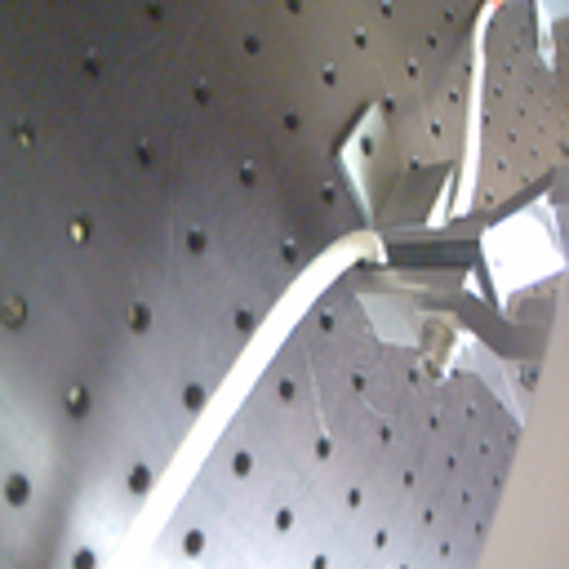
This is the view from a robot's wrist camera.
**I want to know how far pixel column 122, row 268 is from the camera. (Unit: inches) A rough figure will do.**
Approx. 5 inches.

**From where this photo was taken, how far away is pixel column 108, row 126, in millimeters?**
Approx. 123 millimeters.

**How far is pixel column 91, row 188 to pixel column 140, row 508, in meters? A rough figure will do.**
Approx. 0.07 meters.

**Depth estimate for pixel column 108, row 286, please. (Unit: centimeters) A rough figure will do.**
Approx. 12 centimeters.

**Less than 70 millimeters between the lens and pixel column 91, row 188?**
No.

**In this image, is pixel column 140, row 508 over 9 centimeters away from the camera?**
Yes.

